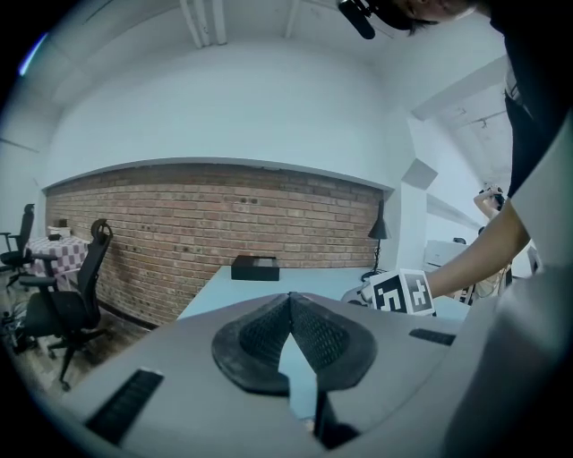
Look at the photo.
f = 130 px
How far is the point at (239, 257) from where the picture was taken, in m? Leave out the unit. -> 0.794
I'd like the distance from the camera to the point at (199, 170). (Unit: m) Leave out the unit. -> 0.787
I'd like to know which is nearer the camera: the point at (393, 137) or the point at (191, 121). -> point at (191, 121)
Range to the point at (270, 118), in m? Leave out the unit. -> 0.723
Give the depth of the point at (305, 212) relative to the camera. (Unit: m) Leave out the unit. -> 0.926
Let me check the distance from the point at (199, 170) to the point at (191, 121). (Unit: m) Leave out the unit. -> 0.341
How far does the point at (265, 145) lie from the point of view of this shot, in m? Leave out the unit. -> 0.728
